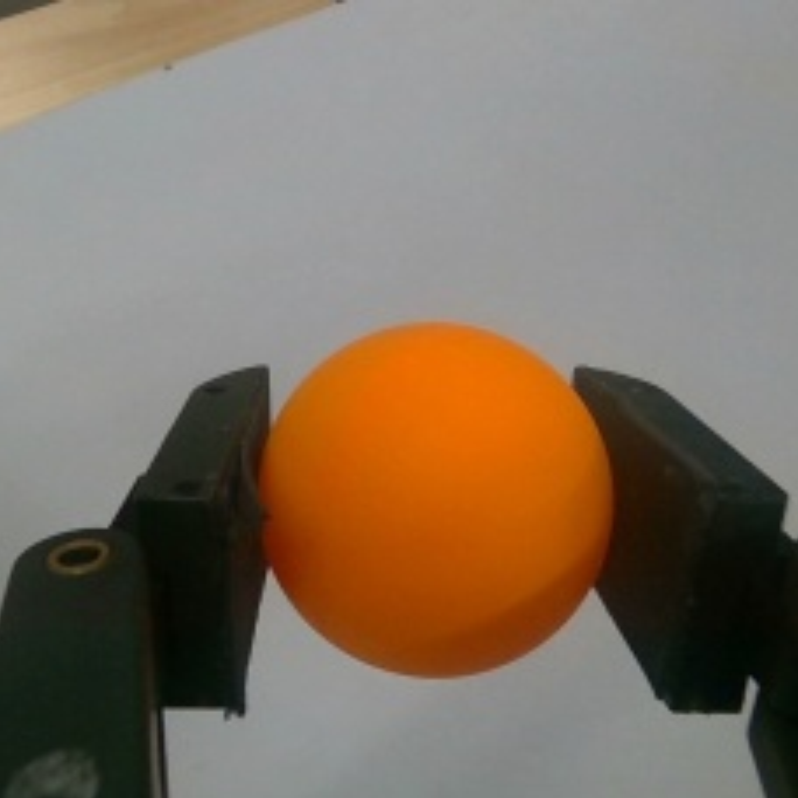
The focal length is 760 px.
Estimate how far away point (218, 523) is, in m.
0.076
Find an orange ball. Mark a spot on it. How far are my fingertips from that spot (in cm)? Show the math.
Where the fingertips would meet: at (411, 433), depth: about 11.2 cm
Orange ball: at (432, 463), depth: about 8.2 cm
Forward = object depth - fingertip depth = 8.2 - 11.2 = -3.0 cm
Right of the fingertips: about 0.0 cm
Down from the fingertips: about 0.3 cm
Distance = sqrt(forward^2 + right^2 + down^2) = sqrt((-3.0)^2 + 0.0^2 + 0.3^2) = 3.0 cm
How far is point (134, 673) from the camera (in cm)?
5.8
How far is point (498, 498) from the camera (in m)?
0.081
